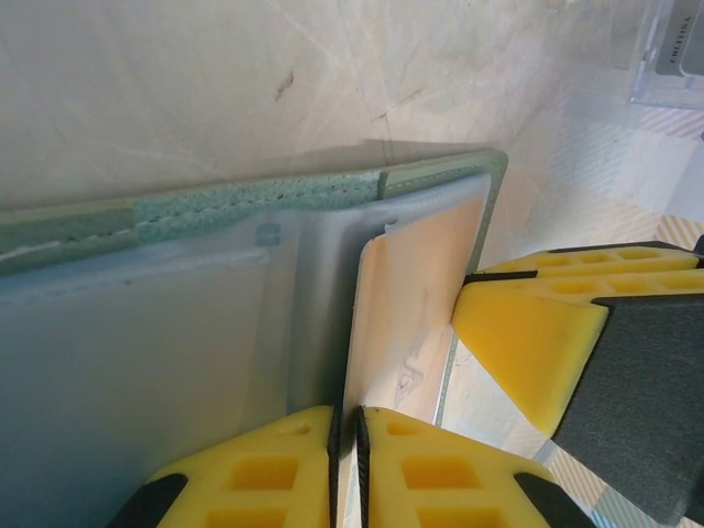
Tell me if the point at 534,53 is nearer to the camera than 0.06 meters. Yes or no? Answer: no
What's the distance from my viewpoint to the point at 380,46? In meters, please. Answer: Maybe 0.073 meters.
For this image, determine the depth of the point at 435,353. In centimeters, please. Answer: Looks like 13.1 centimeters.
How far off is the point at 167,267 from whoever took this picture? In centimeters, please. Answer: Somewhere near 5.8 centimeters.
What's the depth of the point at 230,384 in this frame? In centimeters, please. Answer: Estimated at 7.4 centimeters.
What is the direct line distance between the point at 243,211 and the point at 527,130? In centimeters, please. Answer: The distance is about 10.1 centimeters.
